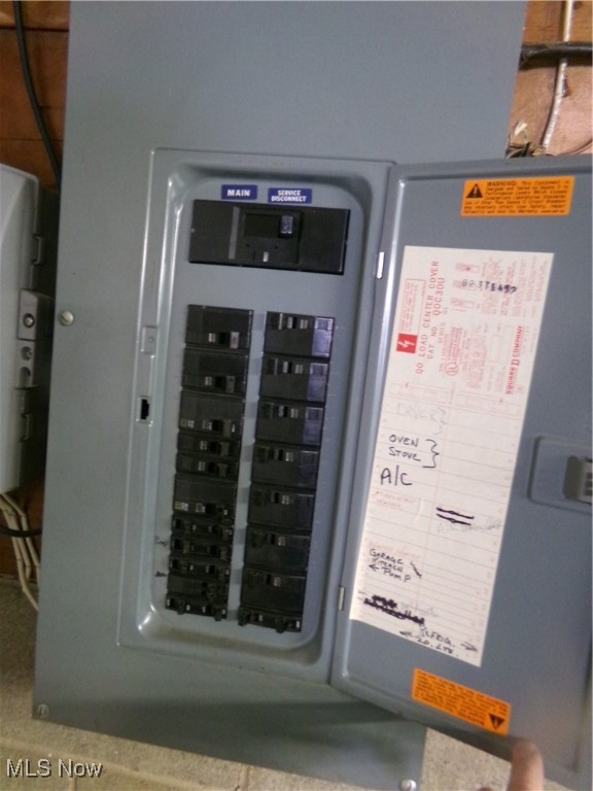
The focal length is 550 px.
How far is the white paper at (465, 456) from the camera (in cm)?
42.9
